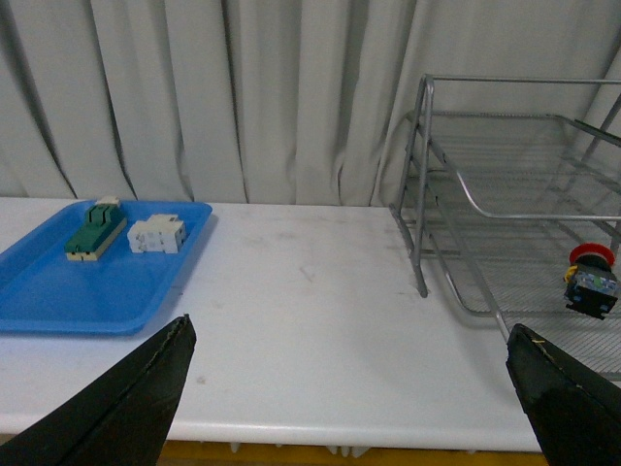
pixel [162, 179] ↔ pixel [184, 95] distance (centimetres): 17.7
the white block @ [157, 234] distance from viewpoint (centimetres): 59.3
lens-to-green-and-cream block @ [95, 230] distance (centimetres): 60.5
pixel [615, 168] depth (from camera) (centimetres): 59.4
